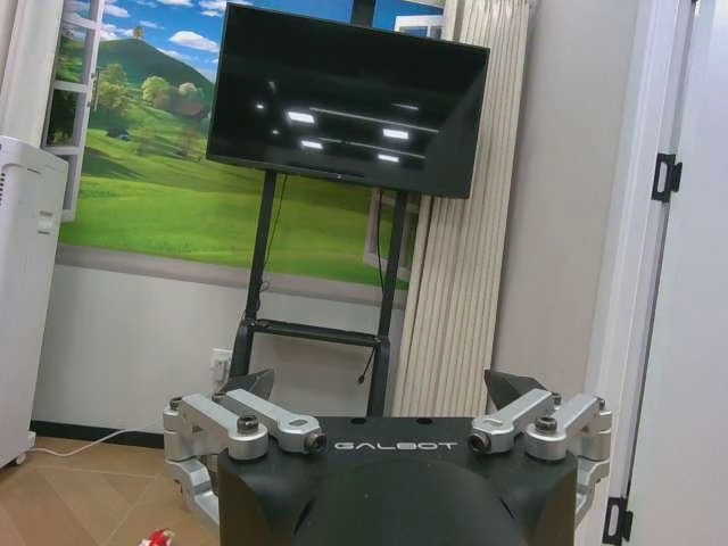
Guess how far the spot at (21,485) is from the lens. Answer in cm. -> 141.3 centimetres.
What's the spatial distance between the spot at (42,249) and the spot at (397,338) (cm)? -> 131.0 centimetres.
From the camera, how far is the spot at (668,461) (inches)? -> 42.7 inches.
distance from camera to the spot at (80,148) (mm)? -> 1753 millimetres.
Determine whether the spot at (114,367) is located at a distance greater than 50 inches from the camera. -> Yes.
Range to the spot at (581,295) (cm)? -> 129.9 centimetres.
